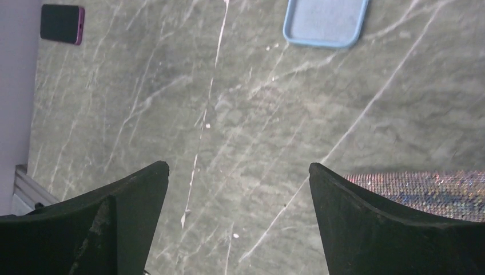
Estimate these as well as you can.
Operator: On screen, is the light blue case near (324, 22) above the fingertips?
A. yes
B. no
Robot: A. yes
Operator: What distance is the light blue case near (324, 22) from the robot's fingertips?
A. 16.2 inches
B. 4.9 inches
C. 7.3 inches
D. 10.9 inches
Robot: C. 7.3 inches
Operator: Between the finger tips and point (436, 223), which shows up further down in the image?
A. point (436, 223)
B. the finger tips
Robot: A. point (436, 223)
